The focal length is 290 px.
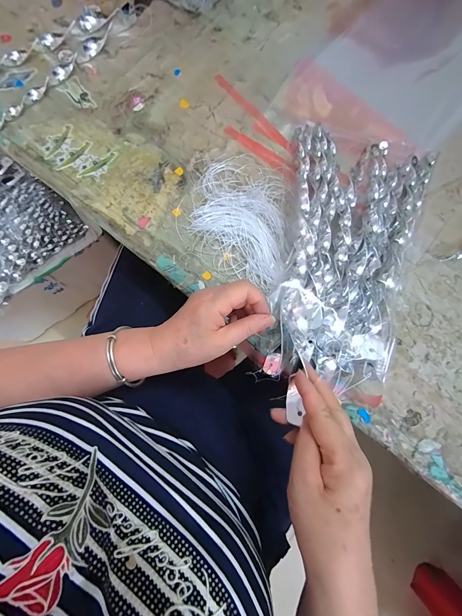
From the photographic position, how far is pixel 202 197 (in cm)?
39.5

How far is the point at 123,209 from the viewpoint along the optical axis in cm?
39.4

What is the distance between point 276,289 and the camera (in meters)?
0.368

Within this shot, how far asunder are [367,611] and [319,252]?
1.062 ft

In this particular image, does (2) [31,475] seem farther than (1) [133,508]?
No

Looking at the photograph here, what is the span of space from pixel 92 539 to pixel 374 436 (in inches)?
12.13

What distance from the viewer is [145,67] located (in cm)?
44.2

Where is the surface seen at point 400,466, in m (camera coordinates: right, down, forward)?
(0.523, 0.489, 0.884)

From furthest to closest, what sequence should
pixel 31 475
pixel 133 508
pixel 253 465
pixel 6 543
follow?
pixel 253 465 → pixel 133 508 → pixel 31 475 → pixel 6 543

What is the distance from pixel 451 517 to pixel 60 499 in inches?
46.59

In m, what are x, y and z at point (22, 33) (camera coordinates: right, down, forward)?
(-0.326, -0.429, 0.448)

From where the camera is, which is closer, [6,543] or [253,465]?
[6,543]

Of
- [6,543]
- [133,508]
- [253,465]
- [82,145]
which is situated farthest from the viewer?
[82,145]

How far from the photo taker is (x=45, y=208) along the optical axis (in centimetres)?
73.5

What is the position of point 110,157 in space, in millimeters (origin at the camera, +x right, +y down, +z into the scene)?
(-173, -216, 411)

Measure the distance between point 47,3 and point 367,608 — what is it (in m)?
0.836

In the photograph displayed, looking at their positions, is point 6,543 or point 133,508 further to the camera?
point 133,508

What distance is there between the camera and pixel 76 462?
0.611 ft

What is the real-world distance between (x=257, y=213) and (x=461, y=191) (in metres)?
0.298

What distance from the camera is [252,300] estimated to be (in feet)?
0.918

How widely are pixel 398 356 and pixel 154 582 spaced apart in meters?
0.337

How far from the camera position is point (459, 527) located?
2.857 feet

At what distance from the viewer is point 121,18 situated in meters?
0.450
